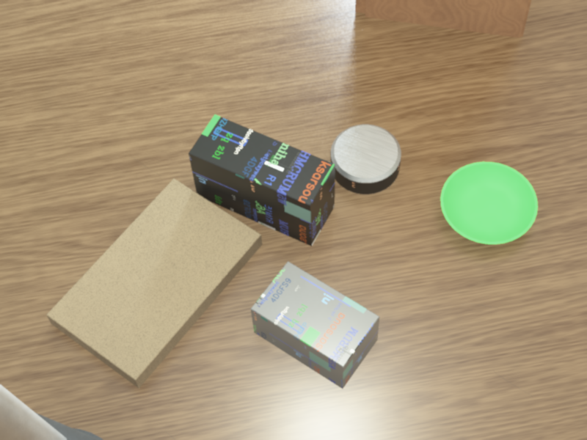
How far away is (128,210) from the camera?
130.4cm

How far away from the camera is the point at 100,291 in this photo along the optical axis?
1.221 metres

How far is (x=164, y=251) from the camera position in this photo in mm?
1244

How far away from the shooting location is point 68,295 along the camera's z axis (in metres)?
1.219

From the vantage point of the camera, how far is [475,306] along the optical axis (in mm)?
1226

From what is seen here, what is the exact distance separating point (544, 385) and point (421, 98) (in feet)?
1.334

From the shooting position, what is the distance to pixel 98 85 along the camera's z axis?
1.401 meters

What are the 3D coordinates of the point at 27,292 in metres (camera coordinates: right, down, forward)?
(-0.310, 0.084, 1.252)

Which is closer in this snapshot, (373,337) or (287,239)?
(373,337)

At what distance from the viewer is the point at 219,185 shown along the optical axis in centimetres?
125.9

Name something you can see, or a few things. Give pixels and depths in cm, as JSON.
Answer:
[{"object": "bowl", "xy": [489, 202], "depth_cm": 129.0}, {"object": "can", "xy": [365, 159], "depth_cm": 128.9}]

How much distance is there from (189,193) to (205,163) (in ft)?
0.217

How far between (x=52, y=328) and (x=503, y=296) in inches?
20.39

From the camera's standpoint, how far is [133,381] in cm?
117.7

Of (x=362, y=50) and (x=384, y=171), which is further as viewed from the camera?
(x=362, y=50)

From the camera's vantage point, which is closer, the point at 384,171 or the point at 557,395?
the point at 557,395

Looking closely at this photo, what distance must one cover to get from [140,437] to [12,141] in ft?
1.423

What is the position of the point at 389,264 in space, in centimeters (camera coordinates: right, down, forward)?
(11.2, 5.2, 125.6)
